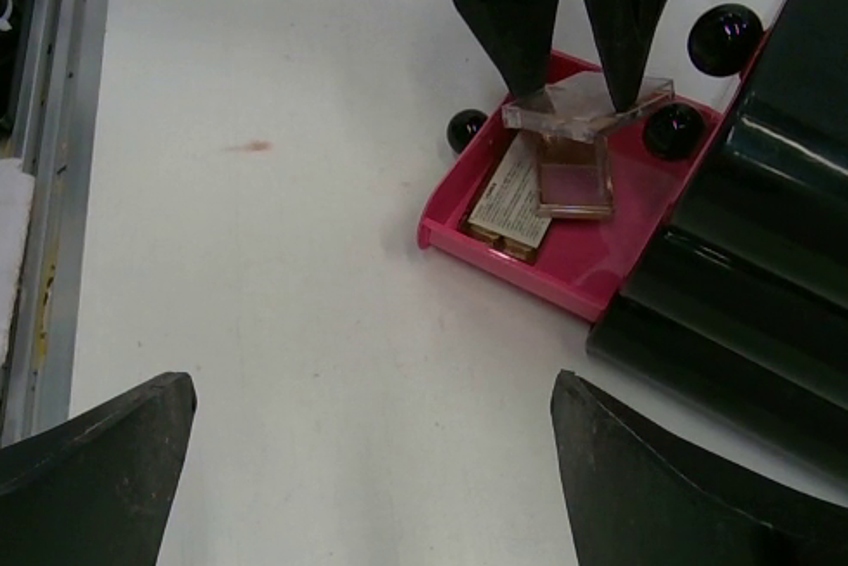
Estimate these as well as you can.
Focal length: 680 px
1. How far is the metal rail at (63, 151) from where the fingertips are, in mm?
Approximately 394 mm.
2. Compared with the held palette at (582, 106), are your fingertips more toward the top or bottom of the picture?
The fingertips are nearer the bottom of the picture than the held palette at (582, 106).
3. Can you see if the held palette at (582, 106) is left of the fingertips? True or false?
false
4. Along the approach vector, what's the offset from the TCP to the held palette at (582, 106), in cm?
About 25.1 cm along the axis.
